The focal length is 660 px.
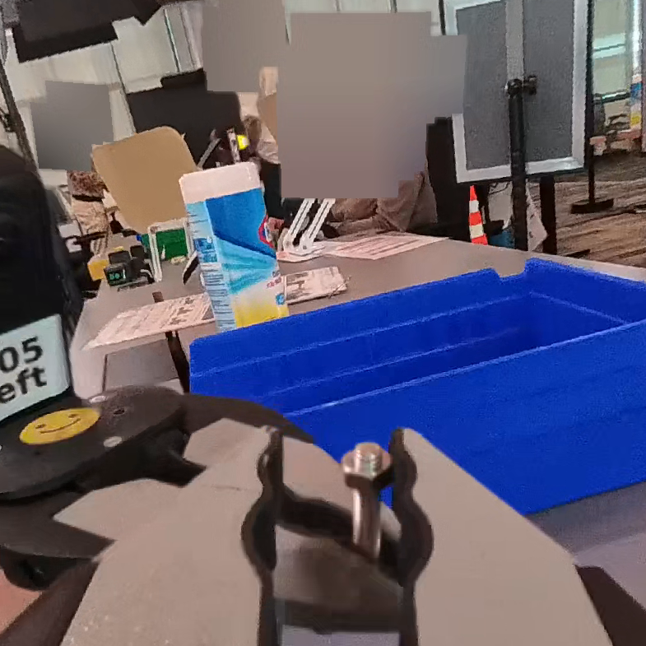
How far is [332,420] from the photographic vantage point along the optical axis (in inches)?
12.60

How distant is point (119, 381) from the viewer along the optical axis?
0.872 meters

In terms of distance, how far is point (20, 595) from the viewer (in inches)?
9.30

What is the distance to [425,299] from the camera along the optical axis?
0.541m

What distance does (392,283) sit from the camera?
1127mm
